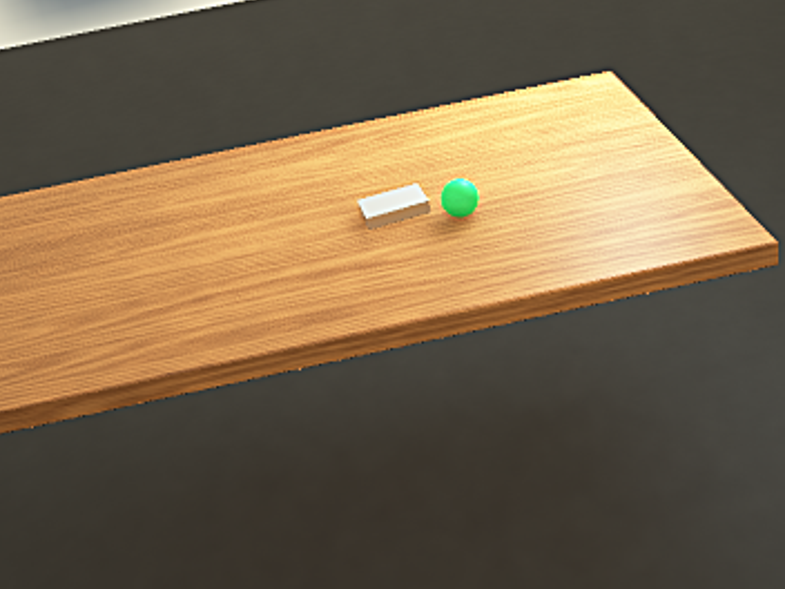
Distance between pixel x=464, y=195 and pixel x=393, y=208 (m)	0.10 metres
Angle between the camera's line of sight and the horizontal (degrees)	31 deg
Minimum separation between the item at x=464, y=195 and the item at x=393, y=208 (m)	0.02 metres
